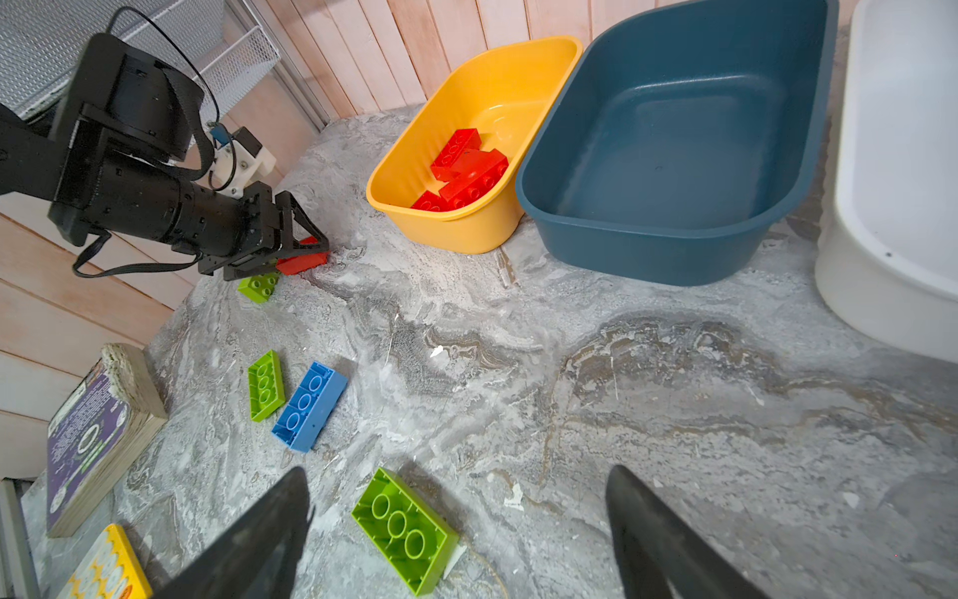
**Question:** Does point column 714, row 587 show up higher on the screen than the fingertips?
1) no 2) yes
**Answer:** 1) no

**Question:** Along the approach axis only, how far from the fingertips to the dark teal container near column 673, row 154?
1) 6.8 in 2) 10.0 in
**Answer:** 2) 10.0 in

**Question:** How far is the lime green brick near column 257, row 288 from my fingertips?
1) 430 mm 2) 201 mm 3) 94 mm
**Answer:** 1) 430 mm

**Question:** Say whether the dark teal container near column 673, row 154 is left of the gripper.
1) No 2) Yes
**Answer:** 1) No

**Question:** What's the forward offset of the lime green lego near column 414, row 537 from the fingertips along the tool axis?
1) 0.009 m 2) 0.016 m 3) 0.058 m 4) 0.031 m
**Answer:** 3) 0.058 m

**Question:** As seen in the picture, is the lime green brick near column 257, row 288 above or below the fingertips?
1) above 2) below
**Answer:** 1) above

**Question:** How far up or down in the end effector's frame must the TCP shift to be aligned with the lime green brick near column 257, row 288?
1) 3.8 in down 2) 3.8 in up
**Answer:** 1) 3.8 in down

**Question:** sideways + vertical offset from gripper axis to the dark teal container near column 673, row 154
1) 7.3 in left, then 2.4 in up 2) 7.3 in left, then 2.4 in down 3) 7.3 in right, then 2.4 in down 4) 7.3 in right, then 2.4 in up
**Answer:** 4) 7.3 in right, then 2.4 in up

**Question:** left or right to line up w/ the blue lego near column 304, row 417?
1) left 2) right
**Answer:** 1) left

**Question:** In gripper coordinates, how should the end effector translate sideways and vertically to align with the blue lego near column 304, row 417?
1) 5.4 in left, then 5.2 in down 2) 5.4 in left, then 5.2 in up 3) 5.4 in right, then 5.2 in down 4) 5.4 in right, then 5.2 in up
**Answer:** 1) 5.4 in left, then 5.2 in down

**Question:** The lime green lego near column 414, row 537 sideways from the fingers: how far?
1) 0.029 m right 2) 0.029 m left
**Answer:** 2) 0.029 m left

